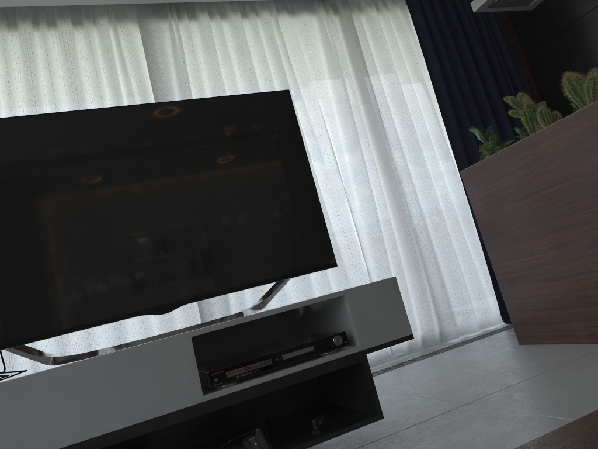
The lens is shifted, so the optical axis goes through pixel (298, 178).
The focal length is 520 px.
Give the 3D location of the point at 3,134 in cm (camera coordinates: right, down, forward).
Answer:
(-93, -14, 162)

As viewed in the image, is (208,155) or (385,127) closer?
(208,155)

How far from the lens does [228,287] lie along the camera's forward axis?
1.70m

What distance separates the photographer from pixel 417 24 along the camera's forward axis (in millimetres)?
4073

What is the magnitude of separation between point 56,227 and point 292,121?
2.93ft

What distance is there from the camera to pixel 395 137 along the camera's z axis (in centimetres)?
373

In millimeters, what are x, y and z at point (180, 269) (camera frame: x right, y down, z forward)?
(-383, 296, 1671)

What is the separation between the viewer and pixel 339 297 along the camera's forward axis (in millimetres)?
1653

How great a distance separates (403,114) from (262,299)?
231 centimetres

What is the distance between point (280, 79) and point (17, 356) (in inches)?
88.6

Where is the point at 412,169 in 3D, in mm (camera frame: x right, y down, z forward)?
(824, -66, 3742)

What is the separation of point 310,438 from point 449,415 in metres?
0.60

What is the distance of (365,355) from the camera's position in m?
1.57

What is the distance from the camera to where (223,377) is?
1.42 metres

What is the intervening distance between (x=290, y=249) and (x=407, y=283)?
5.98ft

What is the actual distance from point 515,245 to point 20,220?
2.22 meters

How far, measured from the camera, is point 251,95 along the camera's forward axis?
195cm

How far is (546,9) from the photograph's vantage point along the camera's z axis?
3.99 m

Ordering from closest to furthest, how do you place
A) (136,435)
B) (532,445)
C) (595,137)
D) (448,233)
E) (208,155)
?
(532,445) < (136,435) < (208,155) < (595,137) < (448,233)

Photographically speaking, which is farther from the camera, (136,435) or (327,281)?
(327,281)

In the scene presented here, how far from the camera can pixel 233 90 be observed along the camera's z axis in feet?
11.2

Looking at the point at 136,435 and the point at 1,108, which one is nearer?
the point at 136,435

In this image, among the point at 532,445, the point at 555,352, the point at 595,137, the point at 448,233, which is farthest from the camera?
the point at 448,233
